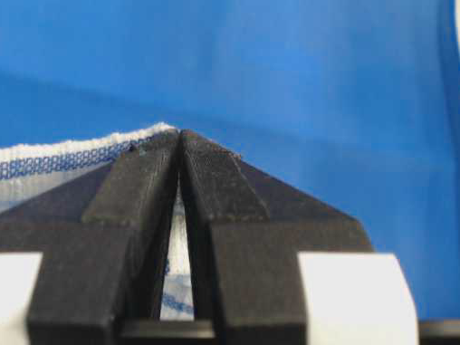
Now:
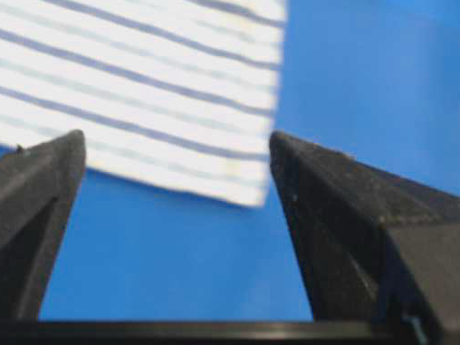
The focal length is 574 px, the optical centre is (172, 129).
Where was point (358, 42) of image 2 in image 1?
hidden
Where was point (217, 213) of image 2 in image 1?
out of view
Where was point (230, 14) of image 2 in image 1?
hidden
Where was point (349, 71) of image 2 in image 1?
hidden
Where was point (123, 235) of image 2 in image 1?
out of view
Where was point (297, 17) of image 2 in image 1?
hidden
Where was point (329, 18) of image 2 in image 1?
hidden
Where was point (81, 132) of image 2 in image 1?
moved
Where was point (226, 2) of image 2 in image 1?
hidden
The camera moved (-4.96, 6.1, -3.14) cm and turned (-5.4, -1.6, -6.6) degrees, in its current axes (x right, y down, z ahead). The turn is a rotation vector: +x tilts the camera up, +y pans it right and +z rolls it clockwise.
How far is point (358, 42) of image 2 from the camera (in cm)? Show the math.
In image 1: hidden, so can't triangulate
Depth ≈ 35.2 cm
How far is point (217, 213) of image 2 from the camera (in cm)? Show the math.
In image 1: out of view, so can't triangulate
Depth ≈ 30.0 cm
